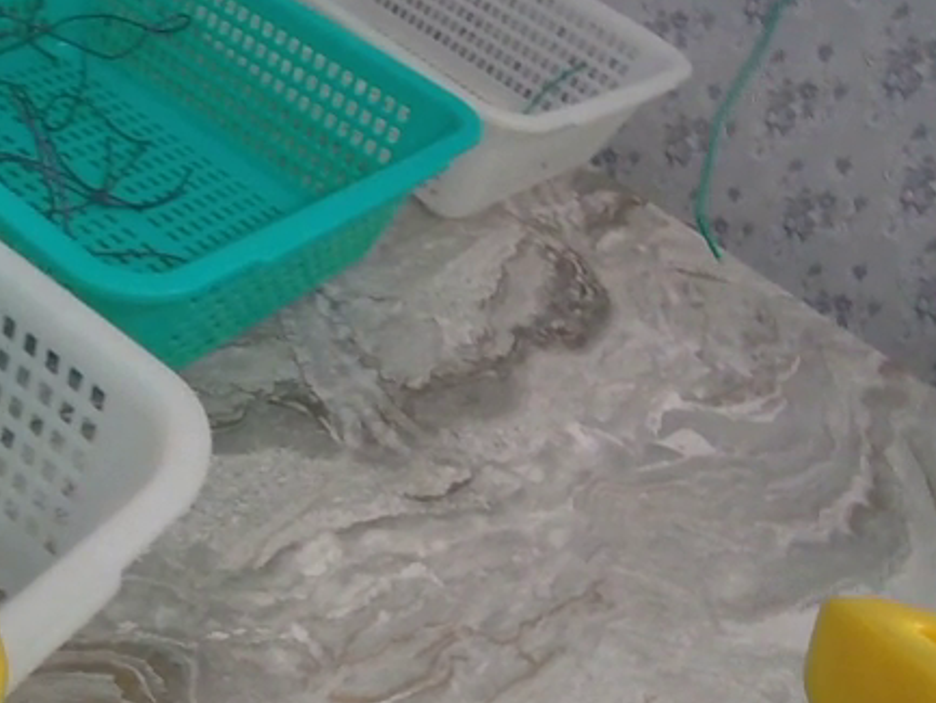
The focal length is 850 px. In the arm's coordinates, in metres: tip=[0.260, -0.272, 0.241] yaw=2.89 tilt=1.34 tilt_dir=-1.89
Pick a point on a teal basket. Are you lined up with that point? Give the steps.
Teal basket: at (340, 91)
Where the gripper would land, going straight down: below the picture
Offset right in the picture ≈ -0.002 m
Offset up in the picture ≈ 0.426 m
Picture right, in the arm's axes = (cos(yaw), sin(yaw)) = (cos(2.89), sin(2.89)) = (-0.969, 0.249)
Picture up, in the arm's axes = (-sin(yaw), cos(yaw)) = (-0.249, -0.969)
Move = offset right · picture right + offset up · picture up = -0.002 · (-0.969, 0.249) + 0.426 · (-0.249, -0.969) = (-0.104, -0.413) m
Goal = tip + move = (0.260, -0.272) + (-0.104, -0.413) = (0.156, -0.685) m
Distance to move = √((-0.104)² + (-0.413)²) = 0.426 m
Lined up (within 0.02 m)? 0.426 ≥ 0.02, so no
